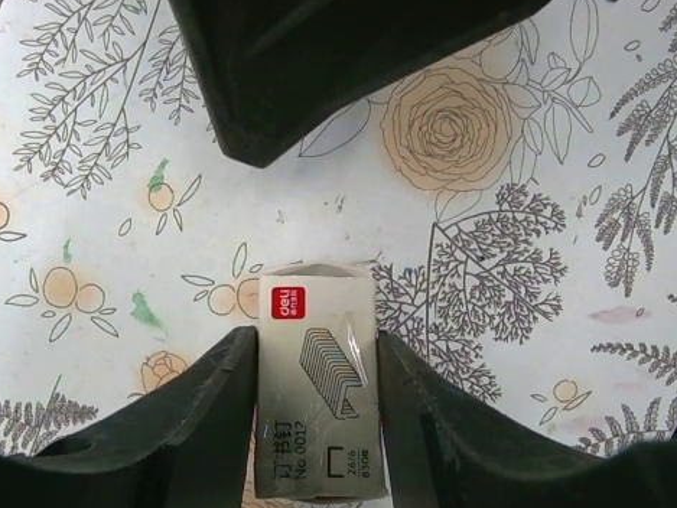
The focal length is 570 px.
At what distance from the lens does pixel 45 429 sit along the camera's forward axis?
177 millimetres

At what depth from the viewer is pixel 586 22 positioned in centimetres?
16.9

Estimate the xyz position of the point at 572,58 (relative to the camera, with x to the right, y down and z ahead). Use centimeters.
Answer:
(6.9, -5.8, 17.0)

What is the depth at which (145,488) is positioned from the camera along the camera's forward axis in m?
0.06

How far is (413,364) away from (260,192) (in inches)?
3.19

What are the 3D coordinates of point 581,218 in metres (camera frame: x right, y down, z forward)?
(0.074, -0.011, 0.174)

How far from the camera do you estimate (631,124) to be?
0.17 metres

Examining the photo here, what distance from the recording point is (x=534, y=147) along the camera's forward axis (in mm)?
172

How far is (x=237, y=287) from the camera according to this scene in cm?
17.4

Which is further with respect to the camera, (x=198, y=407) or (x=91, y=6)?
(x=91, y=6)

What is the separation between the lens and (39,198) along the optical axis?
0.559 ft

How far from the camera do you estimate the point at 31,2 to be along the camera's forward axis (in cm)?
16.6

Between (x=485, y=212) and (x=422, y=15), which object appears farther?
(x=485, y=212)

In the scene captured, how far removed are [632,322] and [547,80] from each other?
7.9 centimetres

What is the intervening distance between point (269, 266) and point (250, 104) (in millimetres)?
69

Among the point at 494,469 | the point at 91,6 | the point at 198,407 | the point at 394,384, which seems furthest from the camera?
the point at 91,6

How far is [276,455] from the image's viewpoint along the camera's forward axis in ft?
0.42

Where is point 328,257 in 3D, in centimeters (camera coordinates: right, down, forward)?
(-0.3, 0.1, 17.4)

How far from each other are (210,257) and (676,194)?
0.14 m

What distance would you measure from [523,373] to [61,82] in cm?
16.7

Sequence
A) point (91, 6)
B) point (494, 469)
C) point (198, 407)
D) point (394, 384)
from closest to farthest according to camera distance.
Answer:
point (494, 469)
point (198, 407)
point (394, 384)
point (91, 6)

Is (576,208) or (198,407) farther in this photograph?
(576,208)

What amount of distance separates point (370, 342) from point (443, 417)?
5.3cm
